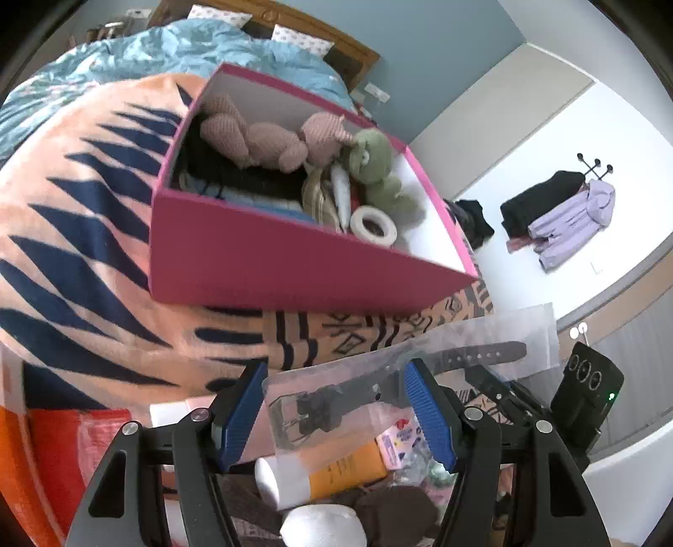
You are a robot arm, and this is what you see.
Q1. Give me the range from the camera to the pink box at (274, 269). I need it in centimetres. Format: JSON
A1. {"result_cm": 15.9}

Q2. Give me the range from the camera to the spot at pixel (195, 235). I need it in centimetres. Format: JSON
A2. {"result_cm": 11.3}

Q3. Give me the range from the camera to the spot at pixel (517, 209). I need it in centimetres. Format: JSON
A3. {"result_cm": 129.1}

